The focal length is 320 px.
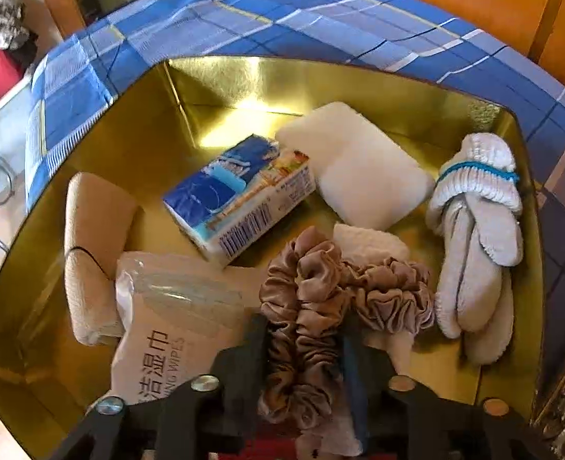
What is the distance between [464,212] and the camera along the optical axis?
0.14m

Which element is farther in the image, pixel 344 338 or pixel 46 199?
pixel 46 199

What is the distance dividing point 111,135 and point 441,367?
0.26 m

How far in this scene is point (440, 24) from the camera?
0.31 metres

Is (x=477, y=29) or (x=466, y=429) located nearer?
(x=466, y=429)

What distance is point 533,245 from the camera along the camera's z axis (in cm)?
11.5

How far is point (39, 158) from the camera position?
10.72 inches

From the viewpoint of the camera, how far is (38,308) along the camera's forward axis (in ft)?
0.57

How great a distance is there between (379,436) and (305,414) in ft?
0.13

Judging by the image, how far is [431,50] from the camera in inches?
10.83

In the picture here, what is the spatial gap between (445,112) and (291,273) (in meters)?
0.15

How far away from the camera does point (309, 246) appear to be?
0.13m

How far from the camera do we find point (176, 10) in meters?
0.42

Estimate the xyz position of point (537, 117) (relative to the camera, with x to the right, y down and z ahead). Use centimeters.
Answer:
(23.9, -11.0, 21.7)

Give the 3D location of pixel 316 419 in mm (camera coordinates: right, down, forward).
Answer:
(11, 65, 95)

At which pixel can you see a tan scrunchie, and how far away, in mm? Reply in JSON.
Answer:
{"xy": [309, 300], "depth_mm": 114}

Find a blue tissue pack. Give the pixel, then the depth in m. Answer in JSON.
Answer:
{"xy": [242, 197], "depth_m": 0.160}

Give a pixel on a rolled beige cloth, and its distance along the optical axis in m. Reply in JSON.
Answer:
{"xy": [94, 249], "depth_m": 0.150}

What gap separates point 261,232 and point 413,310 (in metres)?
0.09

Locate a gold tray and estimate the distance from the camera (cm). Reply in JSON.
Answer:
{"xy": [49, 269], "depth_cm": 18.2}

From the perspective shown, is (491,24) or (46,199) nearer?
(46,199)
